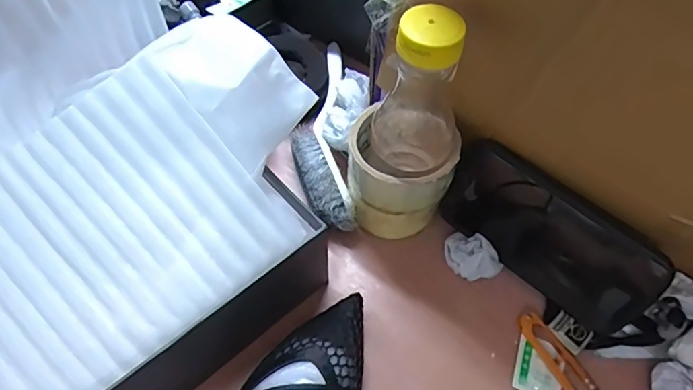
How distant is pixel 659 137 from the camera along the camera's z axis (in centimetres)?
33.8

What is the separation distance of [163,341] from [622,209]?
1.096 ft

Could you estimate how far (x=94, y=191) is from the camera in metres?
0.28

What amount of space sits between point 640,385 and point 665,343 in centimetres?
3.7

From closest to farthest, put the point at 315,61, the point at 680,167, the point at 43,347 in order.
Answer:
the point at 43,347 → the point at 680,167 → the point at 315,61

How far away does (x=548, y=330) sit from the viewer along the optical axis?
0.38m

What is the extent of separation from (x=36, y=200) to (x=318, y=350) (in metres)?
0.20

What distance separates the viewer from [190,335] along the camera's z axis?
290 millimetres

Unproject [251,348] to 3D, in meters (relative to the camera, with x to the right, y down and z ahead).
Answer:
(-0.073, 0.119, 0.375)

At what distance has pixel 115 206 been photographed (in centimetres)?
28.2

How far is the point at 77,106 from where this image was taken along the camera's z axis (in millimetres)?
270

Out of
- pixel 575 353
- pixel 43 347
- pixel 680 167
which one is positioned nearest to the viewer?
pixel 43 347

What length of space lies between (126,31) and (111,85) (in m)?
0.08

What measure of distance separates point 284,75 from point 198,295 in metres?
0.15

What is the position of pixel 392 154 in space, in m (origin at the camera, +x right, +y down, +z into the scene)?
(0.040, -0.035, 0.419)

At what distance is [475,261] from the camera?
0.39 meters

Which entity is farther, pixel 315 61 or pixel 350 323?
pixel 315 61

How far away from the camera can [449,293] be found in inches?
15.92

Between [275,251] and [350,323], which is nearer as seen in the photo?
[275,251]

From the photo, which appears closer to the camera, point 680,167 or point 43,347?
point 43,347

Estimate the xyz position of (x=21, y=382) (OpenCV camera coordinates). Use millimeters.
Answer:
(-175, 101, 260)

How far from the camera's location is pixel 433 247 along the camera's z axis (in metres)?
0.42

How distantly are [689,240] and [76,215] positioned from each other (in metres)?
0.40
